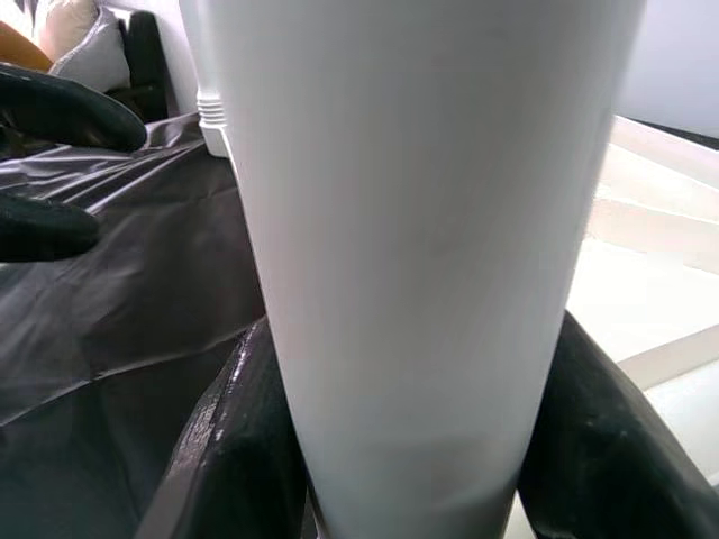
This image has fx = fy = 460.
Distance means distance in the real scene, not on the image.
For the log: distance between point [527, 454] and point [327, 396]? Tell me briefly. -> About 31 mm.
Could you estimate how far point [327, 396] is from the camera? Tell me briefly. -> About 56 mm from the camera.
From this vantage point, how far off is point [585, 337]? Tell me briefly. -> The camera is 67 mm from point [585, 337].
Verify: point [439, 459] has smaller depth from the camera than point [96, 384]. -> yes
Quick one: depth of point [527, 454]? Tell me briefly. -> That's 64 mm.
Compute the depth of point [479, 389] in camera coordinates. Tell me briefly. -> Its depth is about 54 mm.
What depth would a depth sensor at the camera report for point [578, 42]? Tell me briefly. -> Roughly 43 mm from the viewpoint.
